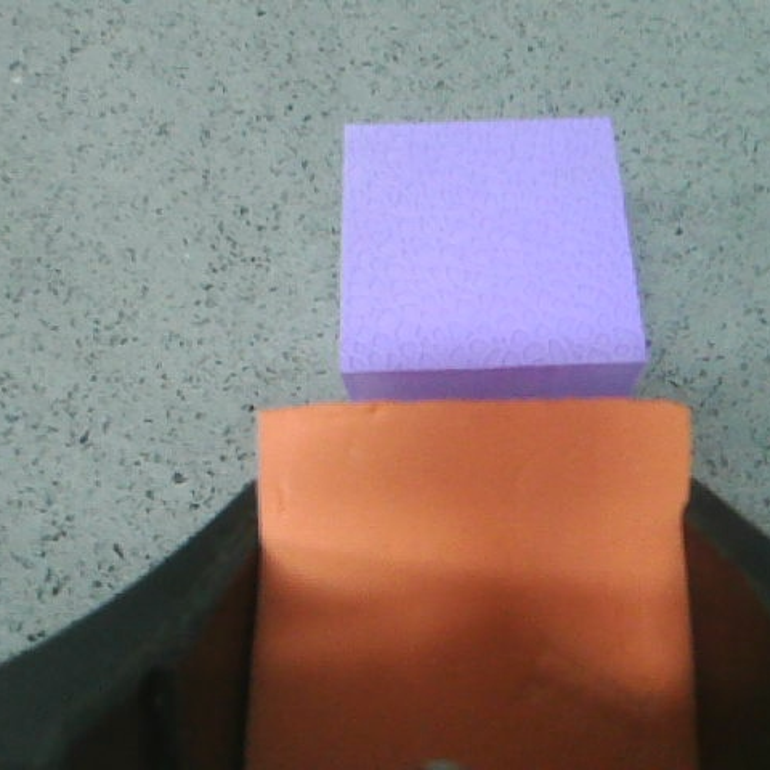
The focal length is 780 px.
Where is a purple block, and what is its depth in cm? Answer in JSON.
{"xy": [488, 281], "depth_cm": 15.9}
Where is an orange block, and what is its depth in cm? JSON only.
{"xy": [474, 602], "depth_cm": 9.8}
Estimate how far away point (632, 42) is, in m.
0.266
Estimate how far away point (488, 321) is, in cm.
15.5
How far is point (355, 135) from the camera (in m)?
0.175
